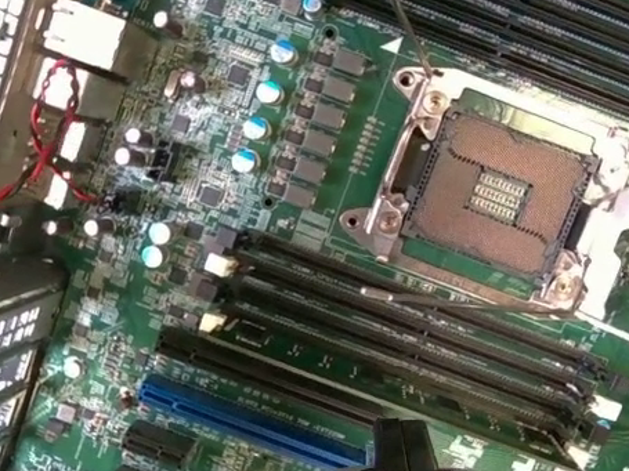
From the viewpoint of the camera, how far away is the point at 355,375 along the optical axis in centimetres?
19.3

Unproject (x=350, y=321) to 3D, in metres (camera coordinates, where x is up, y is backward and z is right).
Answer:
(-0.033, -0.208, 0.014)

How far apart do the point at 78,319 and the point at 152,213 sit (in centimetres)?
5.3

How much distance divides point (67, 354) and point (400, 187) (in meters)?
0.147

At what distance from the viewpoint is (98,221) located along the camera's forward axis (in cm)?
20.6

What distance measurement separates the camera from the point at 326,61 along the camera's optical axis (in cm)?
20.0

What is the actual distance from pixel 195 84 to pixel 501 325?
0.470 feet

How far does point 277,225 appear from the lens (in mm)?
210

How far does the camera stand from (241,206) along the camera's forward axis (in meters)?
0.210

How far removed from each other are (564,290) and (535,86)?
7.7cm

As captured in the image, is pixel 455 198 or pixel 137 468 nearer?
pixel 455 198

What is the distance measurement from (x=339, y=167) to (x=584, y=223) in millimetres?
94

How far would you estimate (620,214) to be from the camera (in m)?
0.187

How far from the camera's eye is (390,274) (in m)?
0.207

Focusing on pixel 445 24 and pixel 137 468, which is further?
pixel 137 468

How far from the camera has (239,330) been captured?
0.195m

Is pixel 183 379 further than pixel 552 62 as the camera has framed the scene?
Yes

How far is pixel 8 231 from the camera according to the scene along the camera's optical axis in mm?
194

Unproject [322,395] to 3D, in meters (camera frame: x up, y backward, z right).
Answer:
(-0.060, -0.206, 0.003)

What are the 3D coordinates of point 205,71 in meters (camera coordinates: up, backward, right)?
(0.062, -0.206, -0.041)

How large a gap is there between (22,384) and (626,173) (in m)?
0.243
